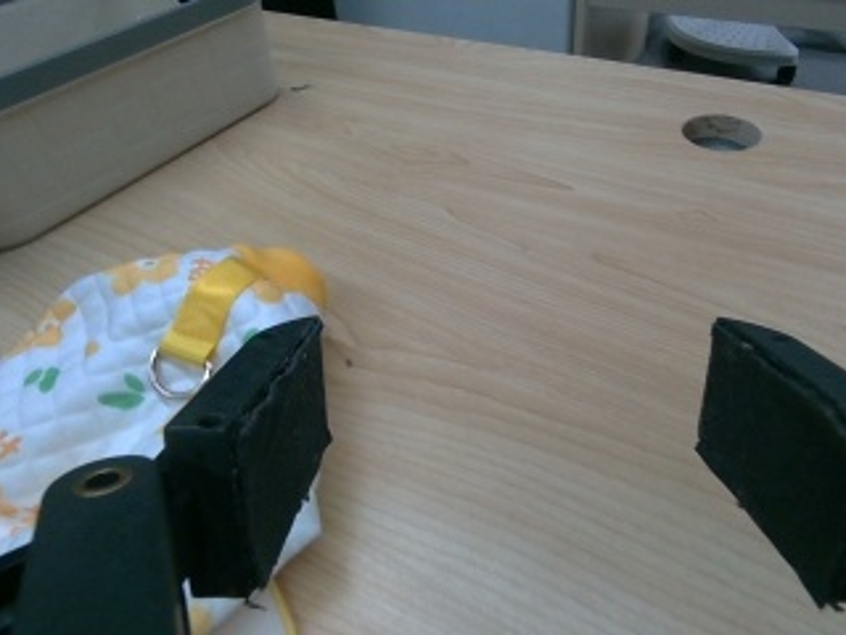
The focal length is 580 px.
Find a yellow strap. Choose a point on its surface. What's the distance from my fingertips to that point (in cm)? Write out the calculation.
Where the fingertips would meet: pixel (509, 361), depth ≈ 11.2 cm
Yellow strap: pixel (191, 339), depth ≈ 20.8 cm
Forward = object depth - fingertip depth = 20.8 - 11.2 = 9.6 cm
Right of the fingertips ≈ -10.8 cm
Down from the fingertips ≈ -0.1 cm
Distance = sqrt(forward^2 + right^2 + down^2) = sqrt(9.6^2 + (-10.8)^2 + (-0.1)^2) = 14.5 cm
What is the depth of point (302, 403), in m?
0.088
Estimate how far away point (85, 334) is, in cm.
21.6
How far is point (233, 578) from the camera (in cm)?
7.0
